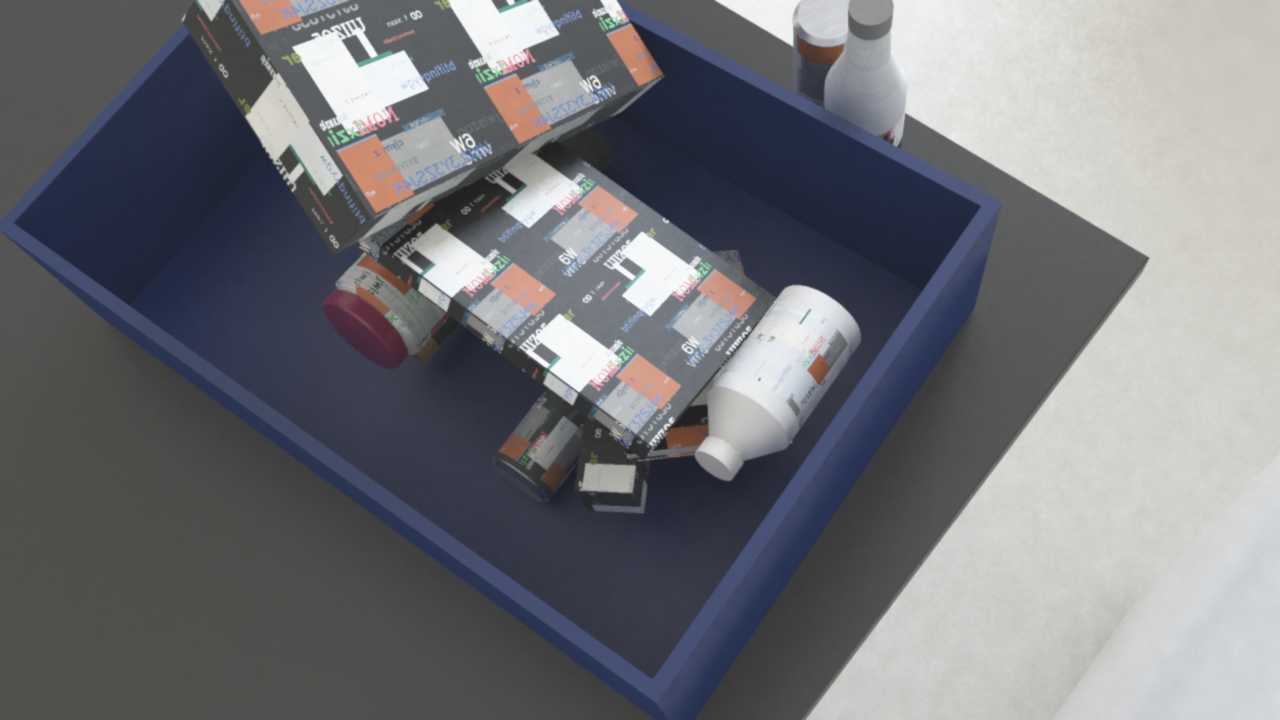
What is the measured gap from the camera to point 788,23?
6.833 ft

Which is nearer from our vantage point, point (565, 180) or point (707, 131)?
point (565, 180)

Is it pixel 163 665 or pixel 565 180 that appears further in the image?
pixel 163 665

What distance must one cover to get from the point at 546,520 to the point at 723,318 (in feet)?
0.748

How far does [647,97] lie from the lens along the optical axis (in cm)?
109.1

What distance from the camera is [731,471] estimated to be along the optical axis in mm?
888

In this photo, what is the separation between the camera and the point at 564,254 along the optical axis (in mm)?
912

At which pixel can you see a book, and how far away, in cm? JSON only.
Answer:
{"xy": [579, 289], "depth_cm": 89.8}

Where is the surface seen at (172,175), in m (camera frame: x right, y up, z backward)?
(-0.383, 0.151, -1.111)

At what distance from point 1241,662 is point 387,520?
1.927 ft

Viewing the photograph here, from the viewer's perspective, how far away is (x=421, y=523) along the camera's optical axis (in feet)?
2.850

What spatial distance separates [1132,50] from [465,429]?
1.361m

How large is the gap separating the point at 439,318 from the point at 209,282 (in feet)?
0.887

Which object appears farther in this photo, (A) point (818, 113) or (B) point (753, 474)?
(B) point (753, 474)

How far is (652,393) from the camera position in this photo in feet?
2.842

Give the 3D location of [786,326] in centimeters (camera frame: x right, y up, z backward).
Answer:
(9.8, 2.2, -91.0)

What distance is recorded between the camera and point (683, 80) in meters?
1.027

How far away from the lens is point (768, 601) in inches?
38.05
